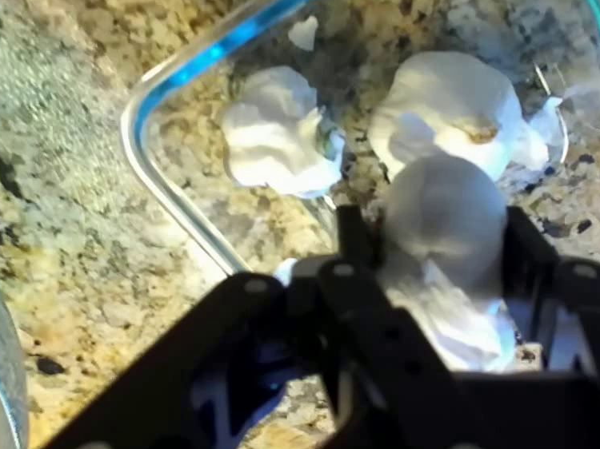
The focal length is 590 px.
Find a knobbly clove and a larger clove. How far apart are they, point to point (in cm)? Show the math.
Knobbly clove: pixel (277, 137), depth ≈ 21.8 cm
Larger clove: pixel (442, 97), depth ≈ 21.4 cm
Difference in the image plane ≈ 6.2 cm
Depth difference = 21.8 − 21.4 = 0.4 cm
Straight-line distance = √(difference in the image plane² + depth difference²) = √(6.2² + 0.4²) = 6.2 cm
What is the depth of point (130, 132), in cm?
20.3
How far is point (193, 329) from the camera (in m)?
0.105
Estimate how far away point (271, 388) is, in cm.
12.1
